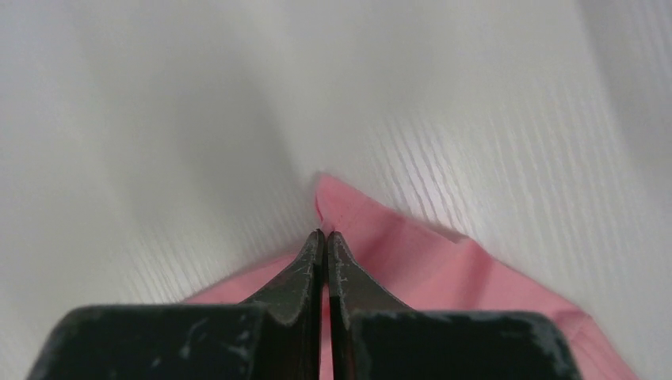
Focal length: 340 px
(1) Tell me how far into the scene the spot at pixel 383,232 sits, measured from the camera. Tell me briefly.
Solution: 6.2 inches.
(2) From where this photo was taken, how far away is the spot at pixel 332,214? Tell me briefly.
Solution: 6.1 inches.
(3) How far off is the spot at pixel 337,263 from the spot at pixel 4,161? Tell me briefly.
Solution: Roughly 6.2 inches in a straight line.
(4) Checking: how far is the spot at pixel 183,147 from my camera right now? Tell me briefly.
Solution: Somewhere near 5.9 inches.
